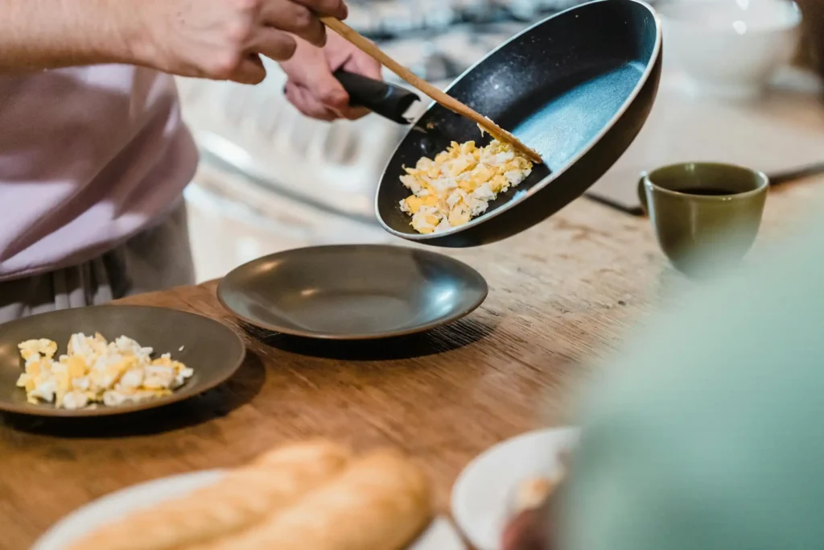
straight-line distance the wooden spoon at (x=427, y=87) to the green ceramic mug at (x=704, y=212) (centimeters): 28.7
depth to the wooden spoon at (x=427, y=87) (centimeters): 119.9
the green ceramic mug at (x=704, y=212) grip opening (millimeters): 107
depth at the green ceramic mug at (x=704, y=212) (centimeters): 129.1
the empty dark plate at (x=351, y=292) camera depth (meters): 1.247
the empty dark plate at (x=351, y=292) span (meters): 0.234
